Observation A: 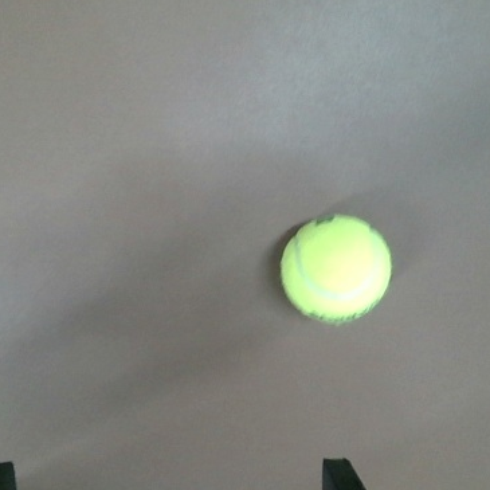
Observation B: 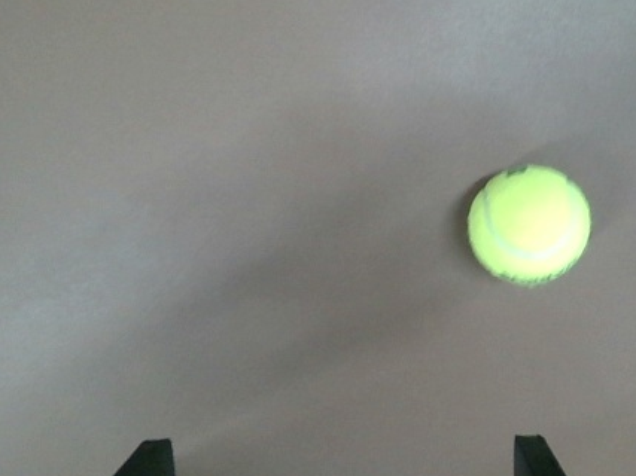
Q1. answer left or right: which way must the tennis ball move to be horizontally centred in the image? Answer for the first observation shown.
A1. Left

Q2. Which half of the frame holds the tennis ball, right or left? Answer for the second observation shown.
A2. Right

